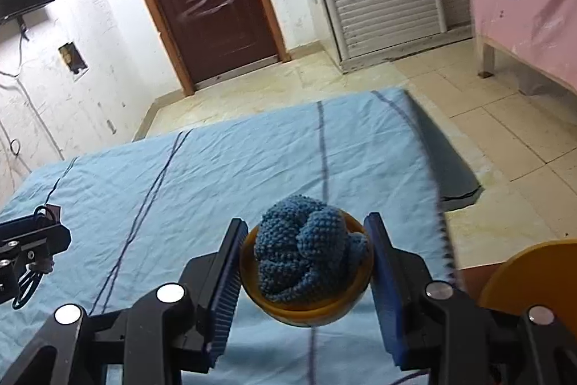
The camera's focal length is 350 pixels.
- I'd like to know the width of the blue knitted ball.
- 3.3 centimetres
